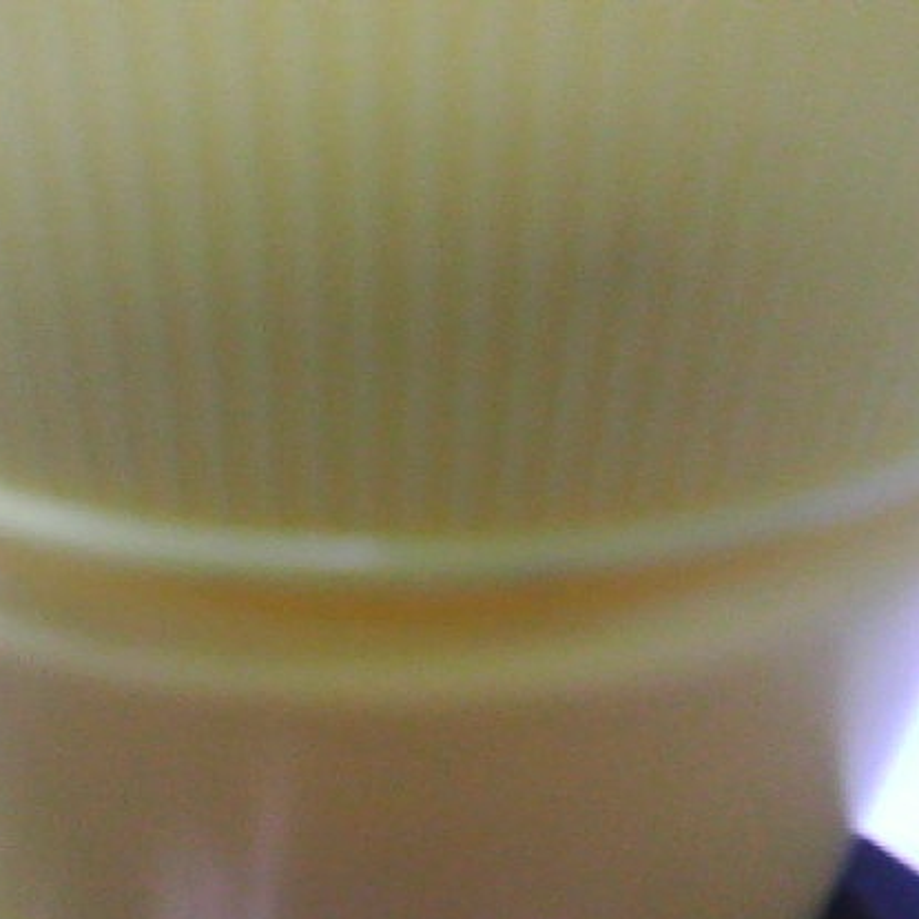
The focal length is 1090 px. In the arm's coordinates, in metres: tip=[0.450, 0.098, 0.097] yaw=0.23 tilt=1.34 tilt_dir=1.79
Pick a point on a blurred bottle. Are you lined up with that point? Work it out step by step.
Blurred bottle: at (355, 534)
Where the gripper would land if lowered straight down: (375, 805)
Gap right in the picture: about -0.002 m
Gap up in the picture: about 0.022 m
Picture right, in the arm's axes = (cos(yaw), sin(yaw)) = (cos(0.23), sin(0.23)) = (0.974, 0.228)
Picture up, in the arm's axes = (-sin(yaw), cos(yaw)) = (-0.228, 0.974)
Move = gap right * picture right + gap up * picture up = -0.002 * (0.974, 0.228) + 0.022 * (-0.228, 0.974) = (-0.007, 0.021) m
New position = tip + move = (0.450, 0.098) + (-0.007, 0.021) = (0.443, 0.119) m
Distance to move = sqrt((-0.007)^2 + 0.021^2) = 0.022 m
Lined up (within 0.02 m)? 0.022 >= 0.02, so no
